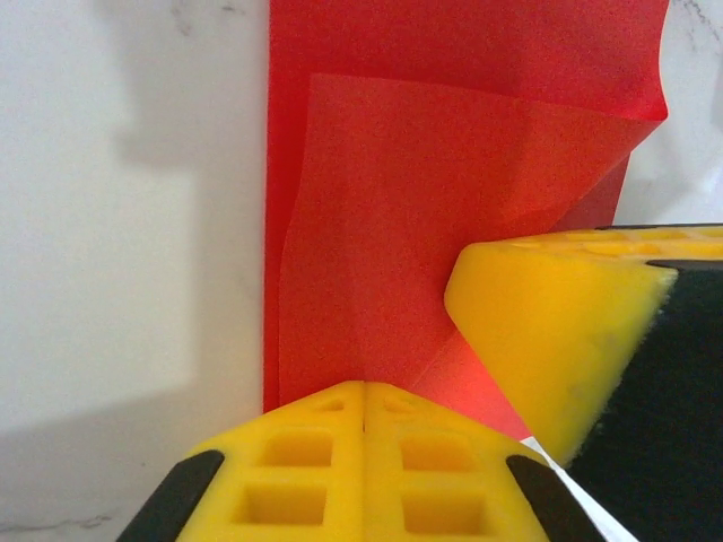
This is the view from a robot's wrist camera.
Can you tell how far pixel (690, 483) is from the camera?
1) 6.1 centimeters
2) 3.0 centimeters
1)
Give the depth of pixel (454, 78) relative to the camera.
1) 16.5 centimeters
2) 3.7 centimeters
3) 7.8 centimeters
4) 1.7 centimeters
3)
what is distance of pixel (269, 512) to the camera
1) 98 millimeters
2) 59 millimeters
2)
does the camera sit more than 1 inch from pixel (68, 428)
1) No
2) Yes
2)
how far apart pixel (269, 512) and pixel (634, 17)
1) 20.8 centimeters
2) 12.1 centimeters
2)
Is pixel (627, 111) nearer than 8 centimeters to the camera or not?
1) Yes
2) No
2)
